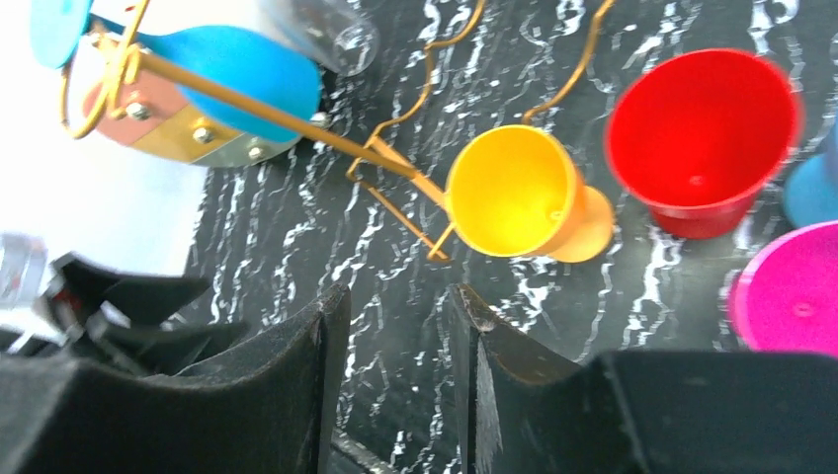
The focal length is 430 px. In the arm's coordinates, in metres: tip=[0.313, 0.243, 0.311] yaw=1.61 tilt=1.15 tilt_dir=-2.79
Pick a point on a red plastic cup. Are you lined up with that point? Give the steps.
Red plastic cup: pixel (703, 133)
Spot straight below the gripper: (589, 306)
Error right in the image: about 0.099 m
Error up in the image: about 0.108 m
Image right, in the arm's axes = (cos(yaw), sin(yaw)) = (cos(1.61), sin(1.61)) = (-0.039, 0.999)
Image up, in the arm's axes = (-sin(yaw), cos(yaw)) = (-0.999, -0.039)
Move = error right * image right + error up * image up = 0.099 * (-0.039, 0.999) + 0.108 * (-0.999, -0.039) = (-0.112, 0.095) m
New position = tip + move = (0.313, 0.243) + (-0.112, 0.095) = (0.201, 0.338) m
Length of the move = sqrt((-0.112)^2 + 0.095^2) = 0.147 m
Lined up (within 0.02 m)? 0.147 >= 0.02, so no
